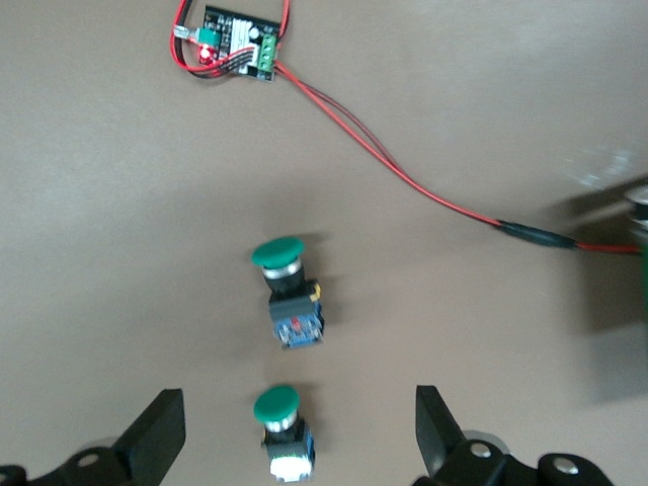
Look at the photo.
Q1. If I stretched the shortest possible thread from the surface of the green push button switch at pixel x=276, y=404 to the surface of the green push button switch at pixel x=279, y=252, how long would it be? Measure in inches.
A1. About 4.7 in

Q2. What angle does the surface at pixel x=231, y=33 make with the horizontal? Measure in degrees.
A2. About 8°

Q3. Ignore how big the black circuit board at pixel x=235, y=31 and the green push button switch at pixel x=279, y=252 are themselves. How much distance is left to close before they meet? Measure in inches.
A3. About 4.3 in

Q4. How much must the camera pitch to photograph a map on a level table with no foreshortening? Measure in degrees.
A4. About 18°

